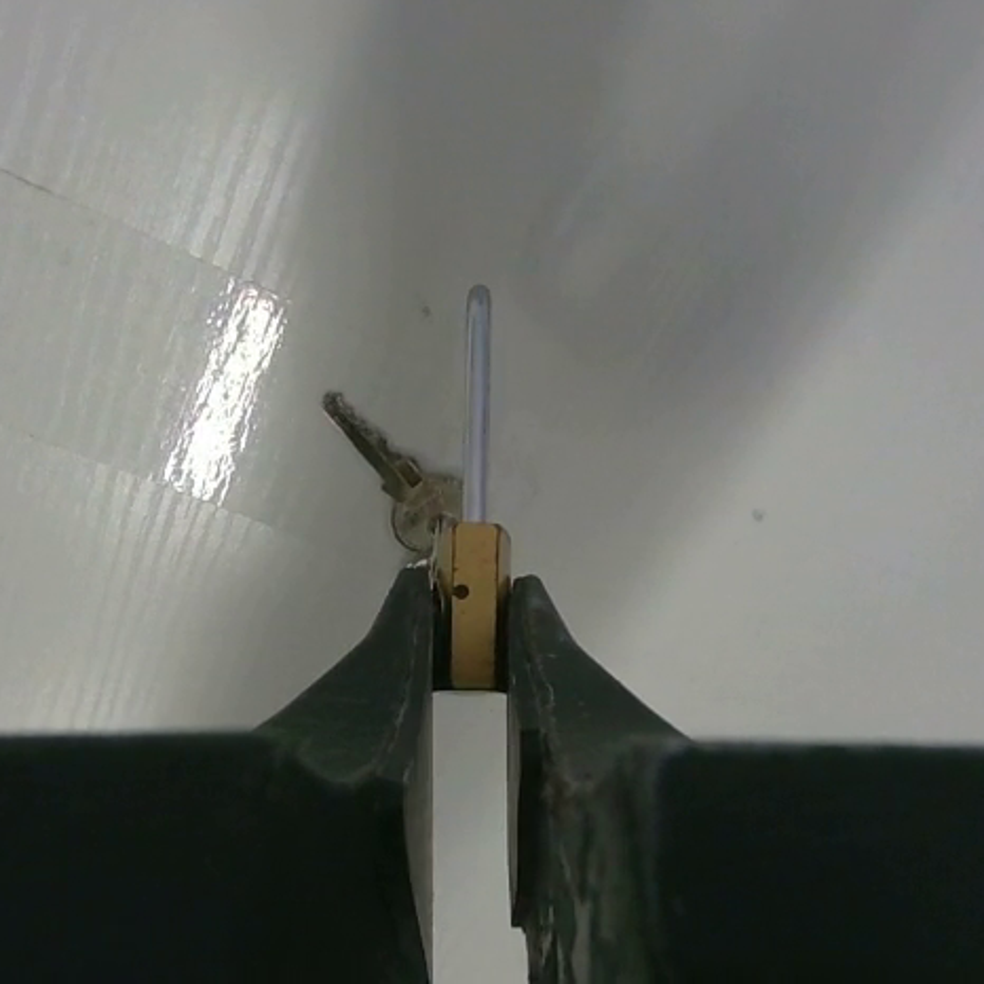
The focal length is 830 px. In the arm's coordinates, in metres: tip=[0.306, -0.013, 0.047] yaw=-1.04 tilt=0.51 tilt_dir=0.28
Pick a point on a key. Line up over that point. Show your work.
Key: pixel (423, 497)
Spot straight below the gripper: (453, 502)
Error right in the picture ≈ -0.007 m
Error up in the picture ≈ 0.002 m
Picture right, in the arm's axes = (cos(yaw), sin(yaw)) = (cos(-1.04), sin(-1.04)) = (0.506, -0.862)
Picture up, in the arm's axes = (-sin(yaw), cos(yaw)) = (0.862, 0.506)
Move = error right * picture right + error up * picture up = -0.007 * (0.506, -0.862) + 0.002 * (0.862, 0.506) = (-0.002, 0.007) m
New position = tip + move = (0.306, -0.013) + (-0.002, 0.007) = (0.304, -0.006) m
Distance to move = sqrt((-0.002)^2 + 0.007^2) = 0.007 m
Lined up to begin with (within 0.02 m)? 0.007 < 0.02, so yes
